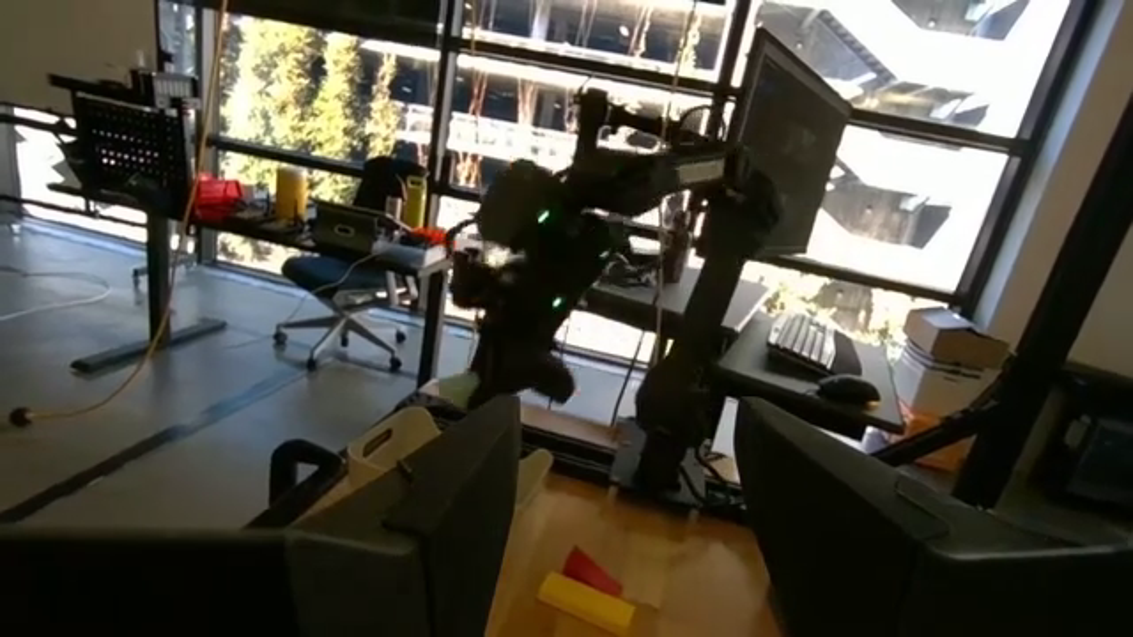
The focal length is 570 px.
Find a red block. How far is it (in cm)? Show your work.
Position in the image: (585, 572)
Endpoints: (566, 559), (618, 582)
Size in pixels = sqrt((618 - 566)**2 + (582 - 559)**2) = 57 px
Actual size ~ 5.8 cm
Depth = focal length * actual size / size in pixels = 570 * 5.8 / 57 = 58.0 cm
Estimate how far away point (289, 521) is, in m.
0.587
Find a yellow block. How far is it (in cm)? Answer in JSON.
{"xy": [595, 607], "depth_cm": 54.6}
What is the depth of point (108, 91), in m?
2.042
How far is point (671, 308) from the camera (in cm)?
116.7
